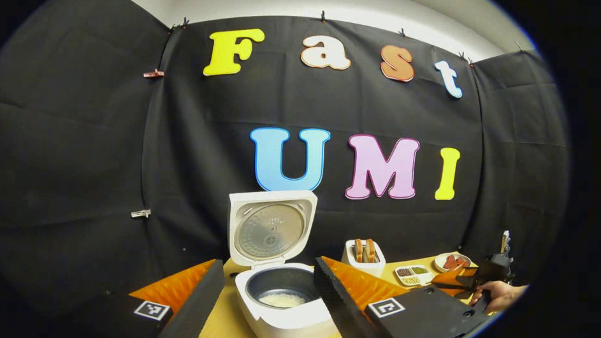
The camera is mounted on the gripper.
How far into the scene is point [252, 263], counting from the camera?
About 51.0 cm.

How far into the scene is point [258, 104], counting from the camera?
About 81.6 cm.

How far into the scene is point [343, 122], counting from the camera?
About 84.3 cm.

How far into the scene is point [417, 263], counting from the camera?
About 75.1 cm.

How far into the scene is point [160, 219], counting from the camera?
About 76.2 cm.

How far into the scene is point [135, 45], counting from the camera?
About 52.0 cm.

